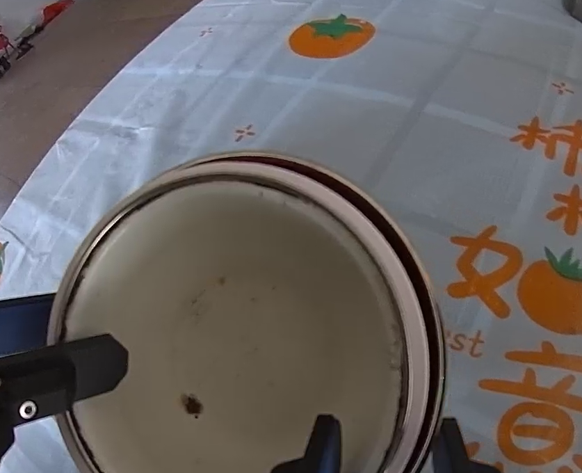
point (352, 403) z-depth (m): 0.122
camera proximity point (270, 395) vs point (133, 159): point (270, 395)
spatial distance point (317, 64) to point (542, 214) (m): 0.254
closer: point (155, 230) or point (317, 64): point (155, 230)
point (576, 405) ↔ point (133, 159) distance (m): 0.406
